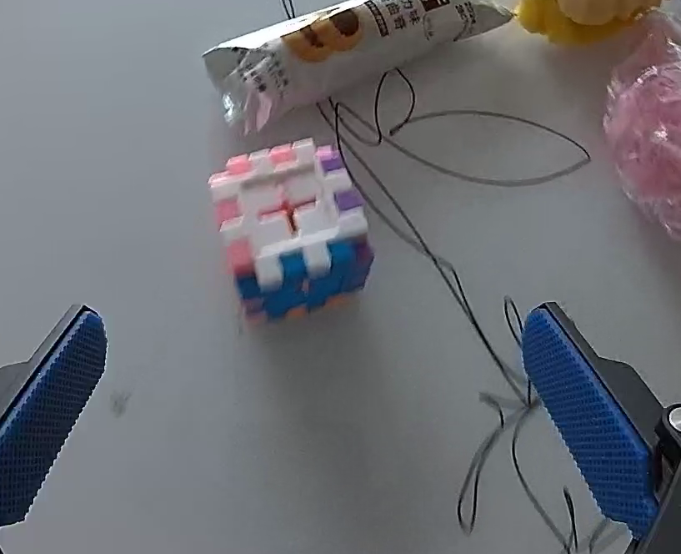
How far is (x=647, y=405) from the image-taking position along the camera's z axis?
0.253ft

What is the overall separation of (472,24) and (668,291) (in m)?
0.143

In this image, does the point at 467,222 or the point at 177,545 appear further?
the point at 467,222

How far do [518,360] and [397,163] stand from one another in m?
0.085

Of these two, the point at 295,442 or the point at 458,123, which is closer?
the point at 295,442

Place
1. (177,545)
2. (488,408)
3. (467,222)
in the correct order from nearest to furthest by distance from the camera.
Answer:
(177,545)
(488,408)
(467,222)

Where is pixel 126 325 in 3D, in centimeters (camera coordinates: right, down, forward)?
(-7.0, 1.8, 16.0)

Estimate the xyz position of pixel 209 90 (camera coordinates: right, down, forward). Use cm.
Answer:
(-5.4, -7.5, 19.5)

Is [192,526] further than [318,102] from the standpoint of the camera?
No

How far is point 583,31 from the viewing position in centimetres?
19.6

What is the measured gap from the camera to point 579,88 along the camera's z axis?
8.40 inches

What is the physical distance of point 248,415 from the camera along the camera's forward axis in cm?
15.5

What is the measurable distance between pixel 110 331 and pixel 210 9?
0.505 ft

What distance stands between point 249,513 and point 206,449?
24 mm

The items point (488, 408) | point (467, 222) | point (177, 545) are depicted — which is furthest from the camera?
point (467, 222)

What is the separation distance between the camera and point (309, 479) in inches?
5.88

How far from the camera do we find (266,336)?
0.164 metres

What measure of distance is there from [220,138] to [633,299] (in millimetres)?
174

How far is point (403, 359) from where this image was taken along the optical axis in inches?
6.50

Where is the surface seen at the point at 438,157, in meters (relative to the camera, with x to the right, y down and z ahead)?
(0.038, -0.046, 0.193)

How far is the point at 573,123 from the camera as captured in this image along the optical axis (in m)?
0.205

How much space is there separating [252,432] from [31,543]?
0.285 feet

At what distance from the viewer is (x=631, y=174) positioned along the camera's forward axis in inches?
7.40
